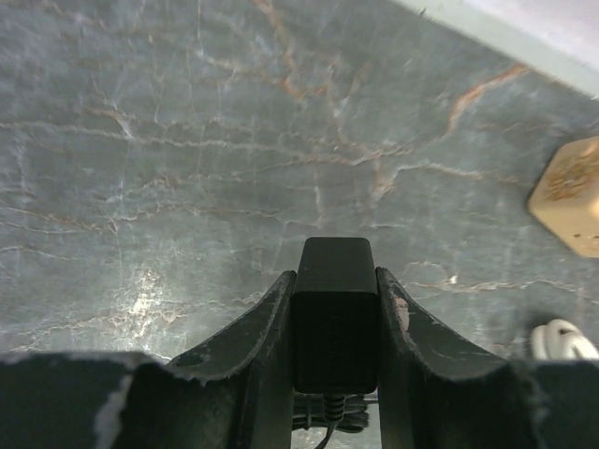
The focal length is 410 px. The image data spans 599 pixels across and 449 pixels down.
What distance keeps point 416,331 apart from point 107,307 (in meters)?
0.167

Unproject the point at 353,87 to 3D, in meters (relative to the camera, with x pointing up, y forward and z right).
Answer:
(0.078, 0.229, 0.031)

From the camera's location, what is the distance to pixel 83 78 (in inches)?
7.97

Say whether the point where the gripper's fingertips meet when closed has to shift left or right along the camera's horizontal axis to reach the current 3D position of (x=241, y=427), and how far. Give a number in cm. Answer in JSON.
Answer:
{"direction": "left", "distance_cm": 2.3}

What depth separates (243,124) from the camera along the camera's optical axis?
217mm

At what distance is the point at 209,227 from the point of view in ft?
0.700

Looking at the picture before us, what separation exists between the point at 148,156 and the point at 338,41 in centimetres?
12.0

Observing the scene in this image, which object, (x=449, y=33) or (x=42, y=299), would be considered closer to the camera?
(x=42, y=299)

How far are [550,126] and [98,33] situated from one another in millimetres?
271

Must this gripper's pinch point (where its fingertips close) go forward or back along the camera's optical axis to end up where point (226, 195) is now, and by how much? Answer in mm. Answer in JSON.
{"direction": "forward", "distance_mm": 66}

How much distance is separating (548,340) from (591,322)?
0.056 metres

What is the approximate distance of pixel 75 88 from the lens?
202 millimetres

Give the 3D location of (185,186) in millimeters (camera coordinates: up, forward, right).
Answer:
(19, 211, -57)

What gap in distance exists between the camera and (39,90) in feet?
0.653

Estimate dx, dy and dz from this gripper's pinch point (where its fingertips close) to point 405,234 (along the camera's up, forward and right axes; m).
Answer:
(0.013, 0.086, 0.049)

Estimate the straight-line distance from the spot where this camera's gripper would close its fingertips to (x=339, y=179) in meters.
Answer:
0.091

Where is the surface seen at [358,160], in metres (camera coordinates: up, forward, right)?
(0.037, 0.229, 0.034)

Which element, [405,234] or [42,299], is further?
[405,234]

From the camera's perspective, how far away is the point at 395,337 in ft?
0.292

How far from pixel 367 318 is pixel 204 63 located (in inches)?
6.41

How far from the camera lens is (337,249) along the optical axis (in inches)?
5.63

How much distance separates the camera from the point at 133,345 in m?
0.207

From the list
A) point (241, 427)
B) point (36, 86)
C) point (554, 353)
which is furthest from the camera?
point (554, 353)

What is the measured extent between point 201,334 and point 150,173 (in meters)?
0.085

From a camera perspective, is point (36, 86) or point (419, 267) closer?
point (36, 86)

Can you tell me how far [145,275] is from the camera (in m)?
0.208

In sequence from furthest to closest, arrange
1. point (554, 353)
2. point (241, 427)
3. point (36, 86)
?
point (554, 353) > point (36, 86) > point (241, 427)
